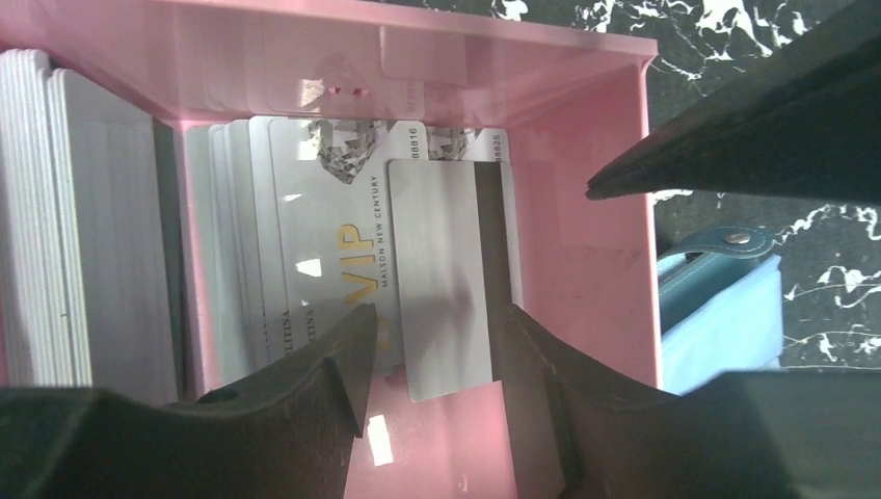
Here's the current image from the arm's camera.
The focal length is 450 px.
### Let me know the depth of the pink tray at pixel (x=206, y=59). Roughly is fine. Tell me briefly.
Roughly 0.10 m from the viewpoint.

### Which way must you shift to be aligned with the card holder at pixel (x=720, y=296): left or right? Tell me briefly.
From what I can see, right.

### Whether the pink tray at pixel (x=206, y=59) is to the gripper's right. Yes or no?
no

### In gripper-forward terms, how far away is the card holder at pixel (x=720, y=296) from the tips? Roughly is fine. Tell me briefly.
I'd say 0.03 m.

